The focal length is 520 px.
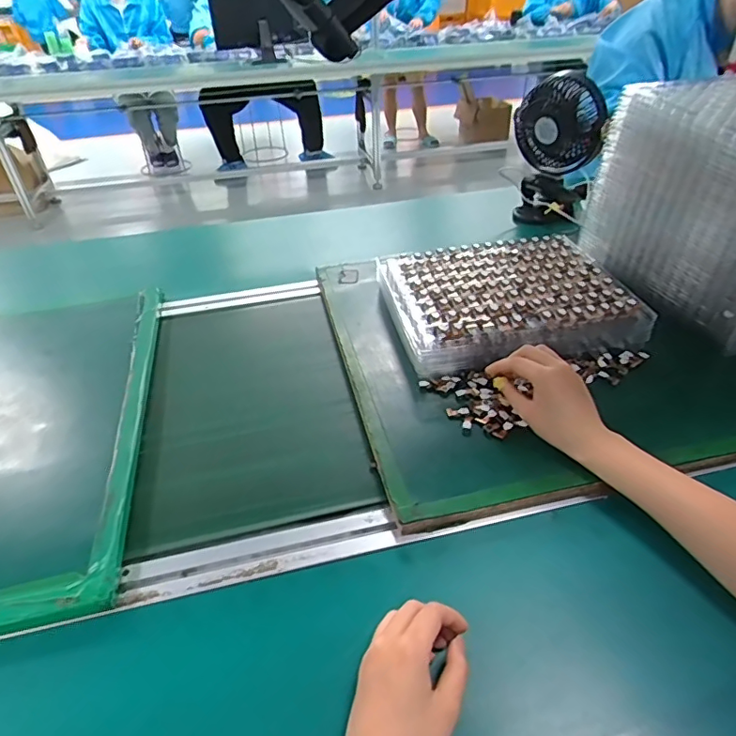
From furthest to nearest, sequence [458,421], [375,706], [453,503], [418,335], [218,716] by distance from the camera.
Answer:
[418,335], [458,421], [453,503], [218,716], [375,706]

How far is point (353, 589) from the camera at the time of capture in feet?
1.378

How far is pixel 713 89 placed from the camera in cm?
68.1

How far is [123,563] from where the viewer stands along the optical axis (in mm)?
444

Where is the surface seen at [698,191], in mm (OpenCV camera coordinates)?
(374, -200, 588)

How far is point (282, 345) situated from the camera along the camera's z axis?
28.51 inches

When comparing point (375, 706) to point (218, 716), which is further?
point (218, 716)

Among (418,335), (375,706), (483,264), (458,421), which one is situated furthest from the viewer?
(483,264)

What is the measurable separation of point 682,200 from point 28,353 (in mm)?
847

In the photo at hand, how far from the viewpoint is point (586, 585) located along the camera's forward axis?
0.429 metres

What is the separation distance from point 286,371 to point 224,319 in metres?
0.168

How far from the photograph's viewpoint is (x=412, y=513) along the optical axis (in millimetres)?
458

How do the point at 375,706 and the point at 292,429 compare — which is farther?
the point at 292,429

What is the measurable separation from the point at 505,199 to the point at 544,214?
176 millimetres

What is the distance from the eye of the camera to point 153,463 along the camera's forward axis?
53.9 cm

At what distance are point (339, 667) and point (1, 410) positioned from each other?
484 mm

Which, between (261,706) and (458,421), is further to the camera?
(458,421)

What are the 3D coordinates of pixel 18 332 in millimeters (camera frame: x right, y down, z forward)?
(-498, -50, 741)

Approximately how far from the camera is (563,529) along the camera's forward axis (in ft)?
1.518

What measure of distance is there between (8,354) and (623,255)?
83.9 centimetres

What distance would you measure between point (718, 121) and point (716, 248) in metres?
0.138

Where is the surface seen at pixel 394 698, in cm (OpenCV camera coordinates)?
(1.6, 20.0, 31.5)

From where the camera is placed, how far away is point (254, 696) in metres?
0.371
